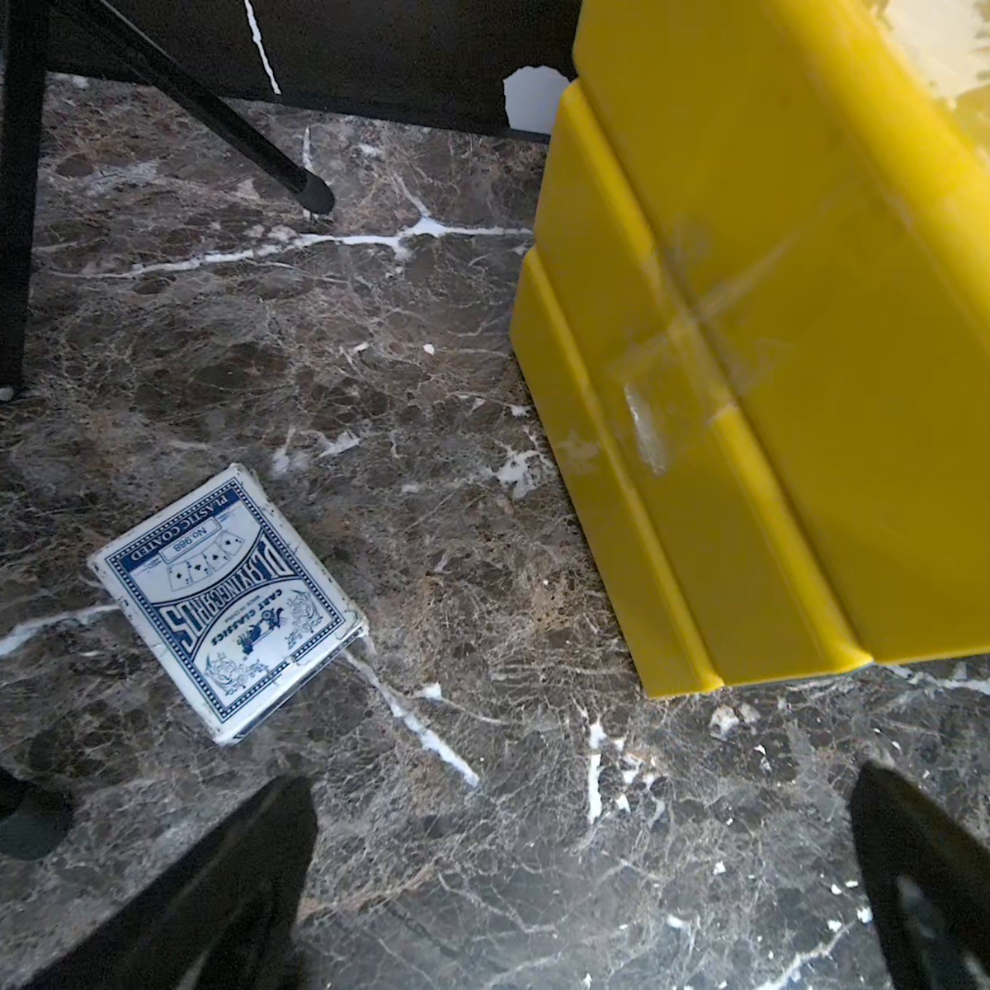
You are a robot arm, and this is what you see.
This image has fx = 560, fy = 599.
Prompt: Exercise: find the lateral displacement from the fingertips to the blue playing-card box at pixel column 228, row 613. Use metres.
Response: For the blue playing-card box at pixel column 228, row 613: 0.142 metres left.

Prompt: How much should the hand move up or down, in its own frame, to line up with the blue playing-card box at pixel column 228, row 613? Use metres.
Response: In the gripper's frame, the vertical correction needed to align with the blue playing-card box at pixel column 228, row 613 is 0.060 metres down.

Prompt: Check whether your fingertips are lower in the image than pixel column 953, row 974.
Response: No.

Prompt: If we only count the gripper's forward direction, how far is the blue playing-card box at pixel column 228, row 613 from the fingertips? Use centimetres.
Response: About 11.8 centimetres along the axis.

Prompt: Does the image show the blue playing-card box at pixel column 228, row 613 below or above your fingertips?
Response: In the image, the blue playing-card box at pixel column 228, row 613 is above the fingertips.

